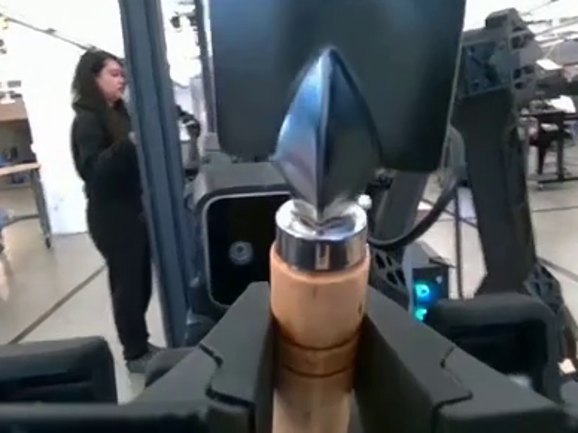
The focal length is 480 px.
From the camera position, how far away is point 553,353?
168mm

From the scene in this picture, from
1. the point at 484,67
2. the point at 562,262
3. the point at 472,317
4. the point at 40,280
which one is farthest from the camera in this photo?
the point at 40,280

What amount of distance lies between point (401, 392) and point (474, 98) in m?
0.374

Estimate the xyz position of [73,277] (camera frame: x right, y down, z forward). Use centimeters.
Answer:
(-175.2, 49.7, 384.2)

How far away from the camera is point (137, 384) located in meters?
2.313

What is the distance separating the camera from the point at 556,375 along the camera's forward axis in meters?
0.167

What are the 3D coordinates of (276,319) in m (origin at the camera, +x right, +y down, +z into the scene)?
(-0.002, 0.018, 0.087)

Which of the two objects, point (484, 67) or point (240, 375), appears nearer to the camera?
point (240, 375)

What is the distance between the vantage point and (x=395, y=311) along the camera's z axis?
9.1 cm

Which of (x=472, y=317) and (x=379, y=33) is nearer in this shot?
(x=379, y=33)

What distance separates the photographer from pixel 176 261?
474mm

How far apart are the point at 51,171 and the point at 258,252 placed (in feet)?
17.674

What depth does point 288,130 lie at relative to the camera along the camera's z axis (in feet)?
0.248

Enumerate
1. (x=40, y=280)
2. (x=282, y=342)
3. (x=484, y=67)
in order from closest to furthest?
(x=282, y=342) < (x=484, y=67) < (x=40, y=280)

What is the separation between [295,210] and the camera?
0.083m

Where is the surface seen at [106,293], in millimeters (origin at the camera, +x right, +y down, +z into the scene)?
(-1325, 562, 3438)

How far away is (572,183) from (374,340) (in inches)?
239.69

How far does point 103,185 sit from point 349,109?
1947mm

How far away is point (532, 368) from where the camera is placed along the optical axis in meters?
0.168

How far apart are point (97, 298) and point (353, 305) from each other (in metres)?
3.593

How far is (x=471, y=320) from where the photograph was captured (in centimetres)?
16.6

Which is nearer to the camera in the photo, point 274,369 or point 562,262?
point 274,369
